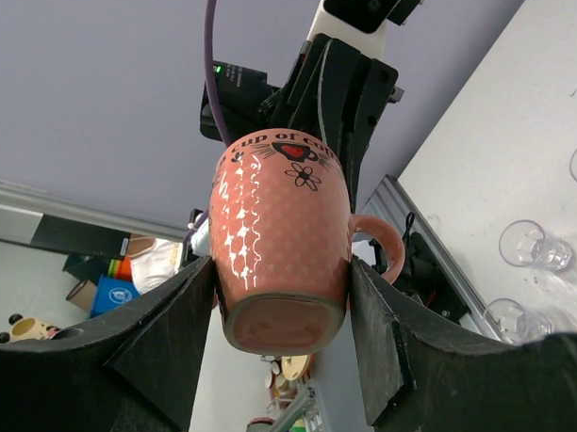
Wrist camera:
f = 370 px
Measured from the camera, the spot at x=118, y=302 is 256.5 cm away.
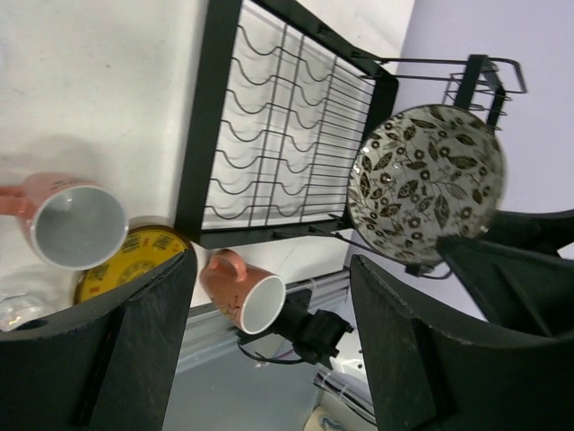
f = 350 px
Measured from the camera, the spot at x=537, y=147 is 65.6 cm away.
